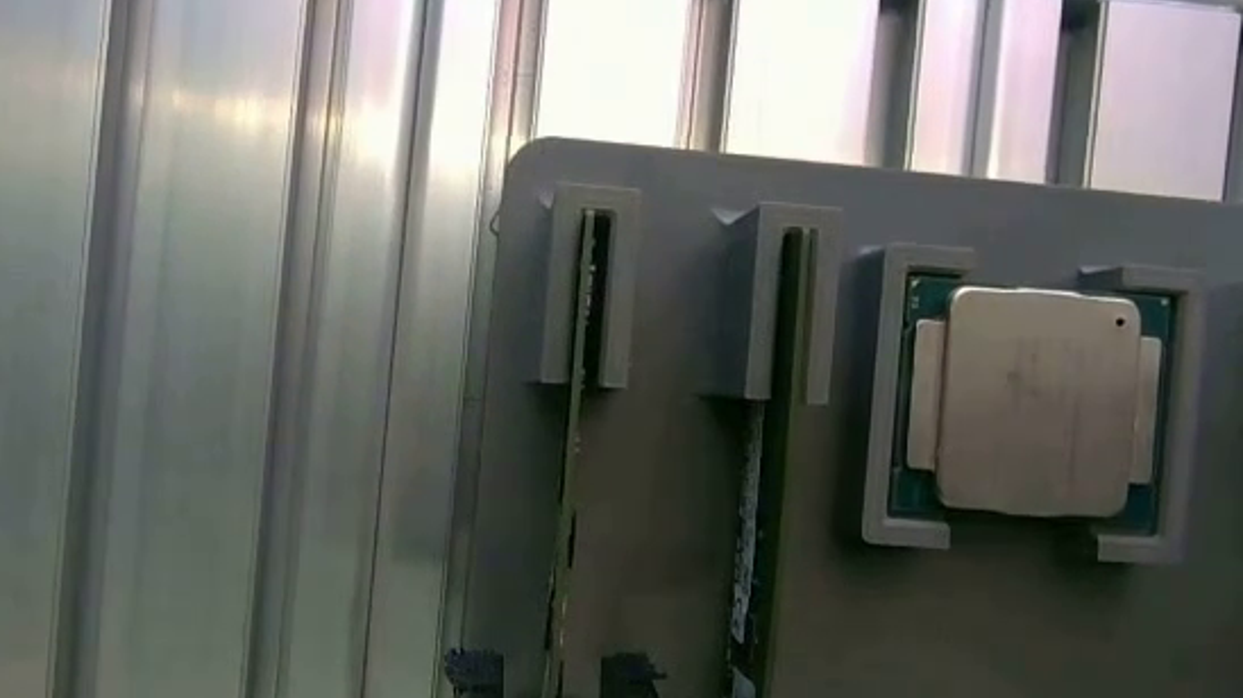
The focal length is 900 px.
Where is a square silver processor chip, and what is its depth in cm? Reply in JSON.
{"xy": [1037, 404], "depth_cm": 16.9}
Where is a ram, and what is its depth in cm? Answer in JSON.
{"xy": [570, 458], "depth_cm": 15.7}
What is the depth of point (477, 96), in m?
0.185
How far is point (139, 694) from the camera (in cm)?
18.3
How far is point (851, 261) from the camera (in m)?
0.180
